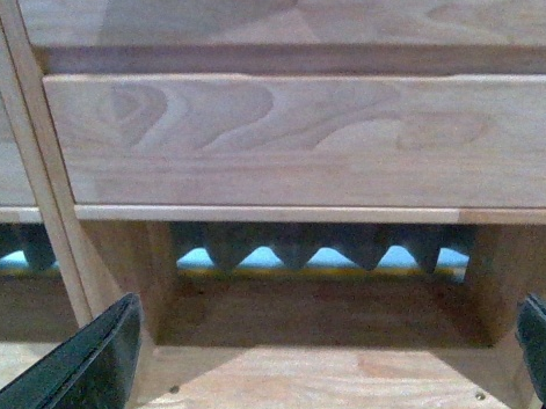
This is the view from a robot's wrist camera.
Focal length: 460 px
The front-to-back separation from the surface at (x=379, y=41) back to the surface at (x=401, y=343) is 36cm.
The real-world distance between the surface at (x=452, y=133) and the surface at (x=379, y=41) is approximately 11cm.
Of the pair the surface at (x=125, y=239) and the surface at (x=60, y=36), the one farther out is the surface at (x=125, y=239).
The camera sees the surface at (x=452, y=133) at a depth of 41cm.
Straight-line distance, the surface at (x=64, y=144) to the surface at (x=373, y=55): 30cm.
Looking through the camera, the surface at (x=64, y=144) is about 44cm away.
